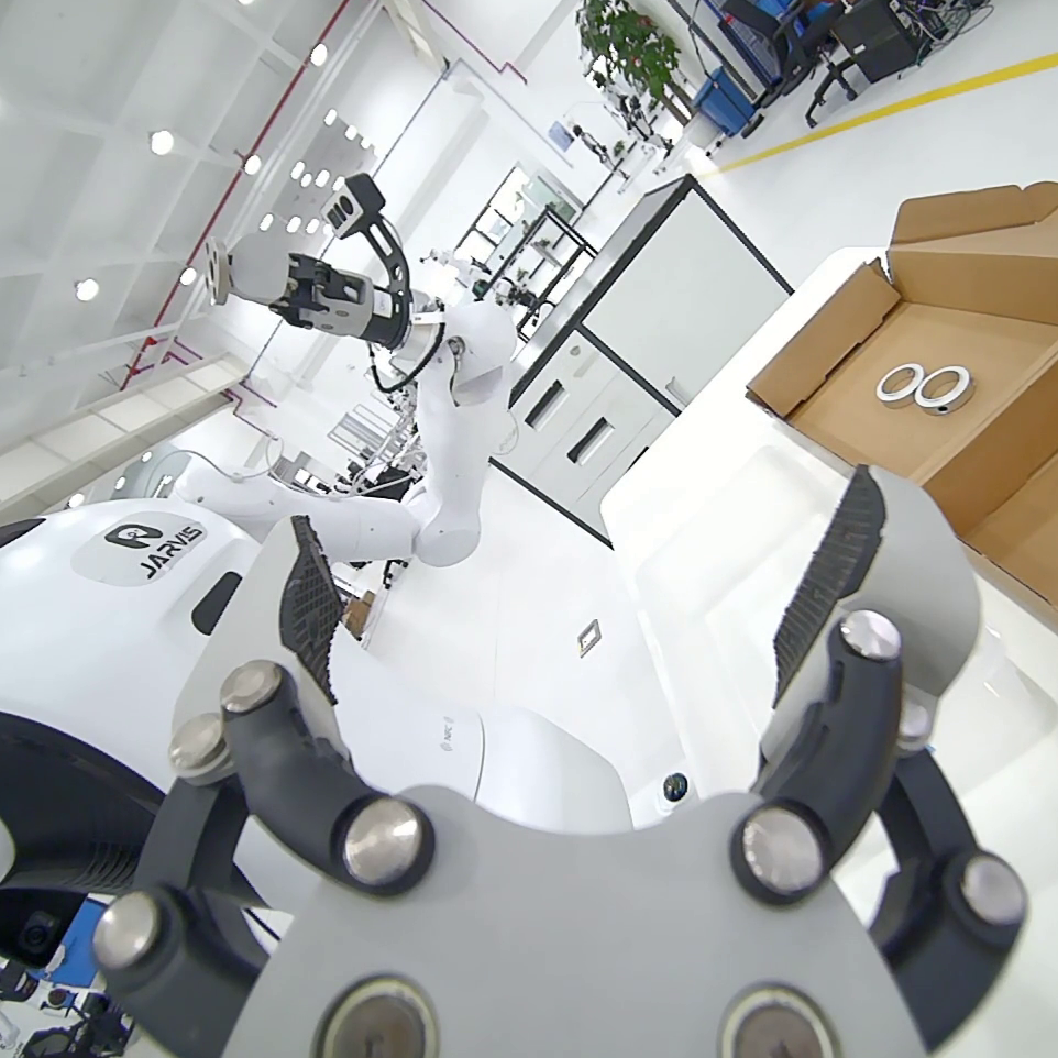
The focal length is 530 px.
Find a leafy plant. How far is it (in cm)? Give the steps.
Position in the image: (623, 43)
Opposite edges: (578, 31), (677, 69)
Apparent size = √((677 − 578)² + (69 − 31)²) = 106 px
True size ≈ 75.7 cm
Depth = focal length × true size / apparent size = 530 × 75.7 / 106 = 378.5 cm
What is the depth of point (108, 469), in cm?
512.5
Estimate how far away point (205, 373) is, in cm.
570.6
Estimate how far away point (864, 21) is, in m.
2.872
